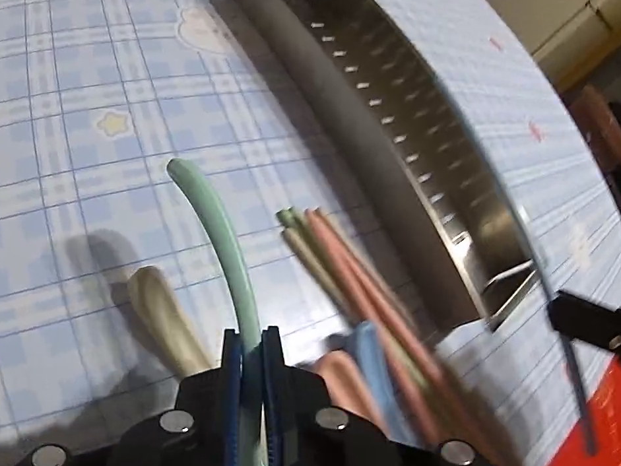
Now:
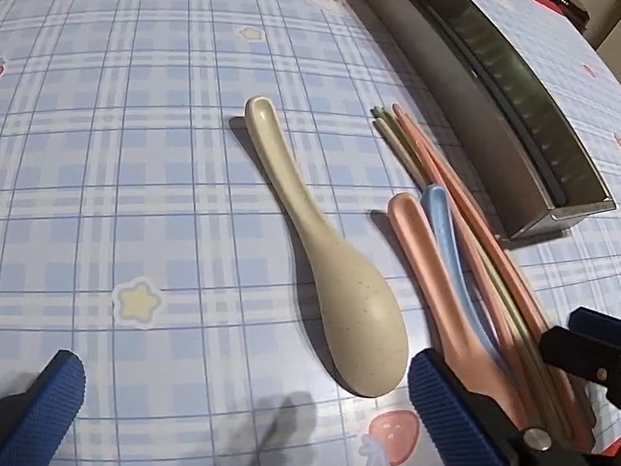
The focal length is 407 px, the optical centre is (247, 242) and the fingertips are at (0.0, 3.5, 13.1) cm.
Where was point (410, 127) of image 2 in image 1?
[328, 235]
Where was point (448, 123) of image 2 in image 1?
[365, 196]
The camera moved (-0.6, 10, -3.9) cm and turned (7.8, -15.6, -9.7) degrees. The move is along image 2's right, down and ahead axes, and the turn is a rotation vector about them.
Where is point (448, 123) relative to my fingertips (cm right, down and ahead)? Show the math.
Same point in image 1: (365, 196)
Lens distortion: too large to triangulate
Depth by eye ≈ 24.0 cm
Right of the camera ≈ 13.4 cm
Down from the camera ≈ -8.0 cm
Offset = (right, down, depth) - fingertips = (13.4, -8.0, 24.0) - (0.0, 3.5, 13.1) = (13.4, -11.5, 10.9) cm
Would the fingertips close on that exact spot? no
